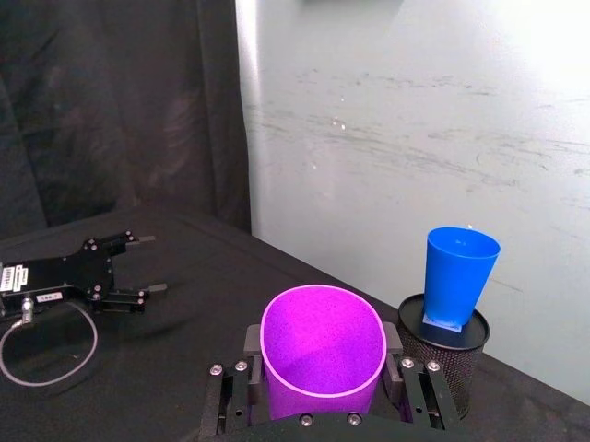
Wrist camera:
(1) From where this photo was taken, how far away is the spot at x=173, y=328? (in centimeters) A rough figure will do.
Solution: 48 cm, roughly.
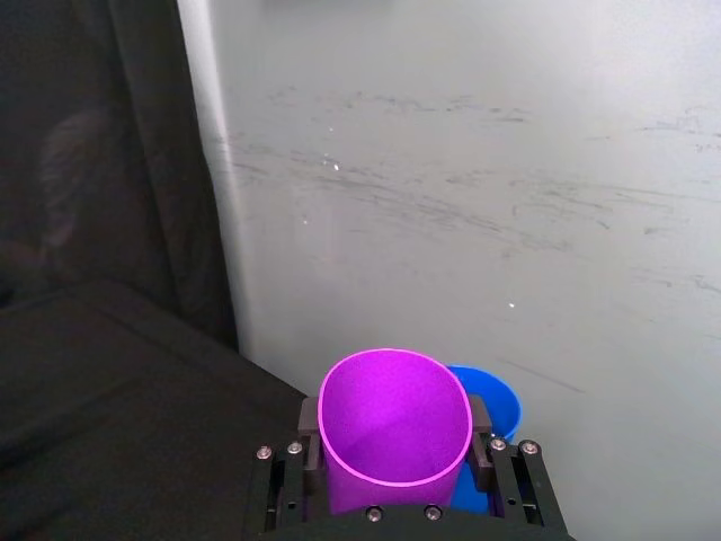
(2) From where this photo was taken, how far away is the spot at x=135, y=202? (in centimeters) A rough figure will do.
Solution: 77 cm, roughly.
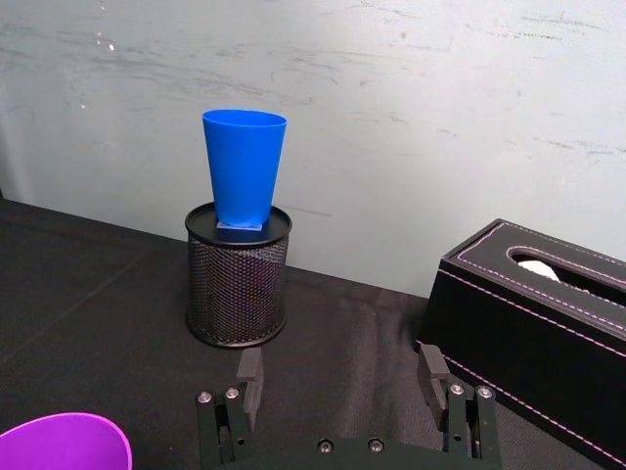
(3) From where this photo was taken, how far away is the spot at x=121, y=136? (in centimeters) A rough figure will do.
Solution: 75 cm, roughly.
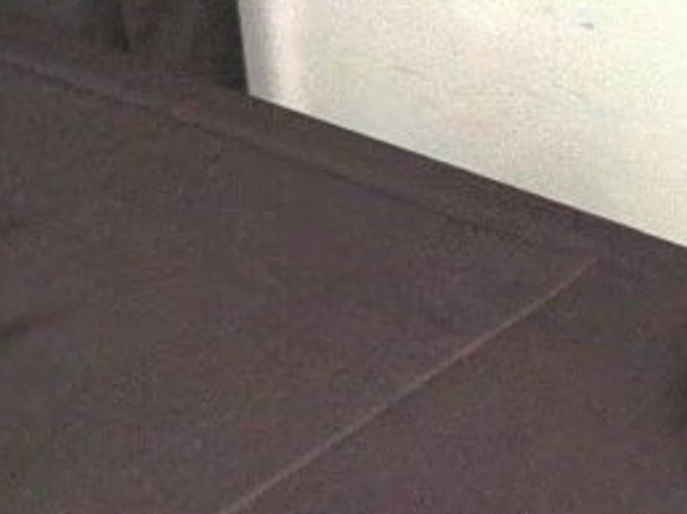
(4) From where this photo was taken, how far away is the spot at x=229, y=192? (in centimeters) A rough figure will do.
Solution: 53 cm, roughly.
